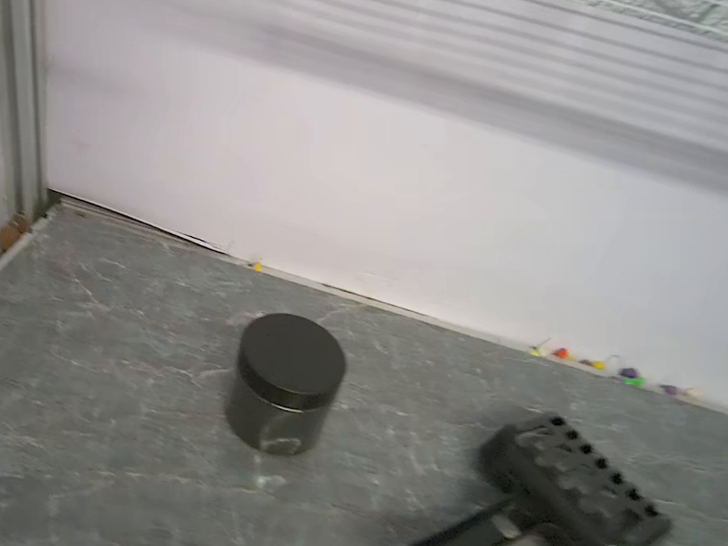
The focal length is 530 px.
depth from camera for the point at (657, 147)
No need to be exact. Roughly 0.50 metres.
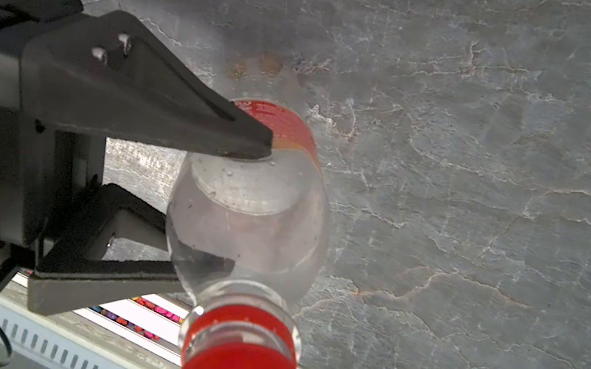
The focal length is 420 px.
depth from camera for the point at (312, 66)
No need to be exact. Roughly 0.31 metres.
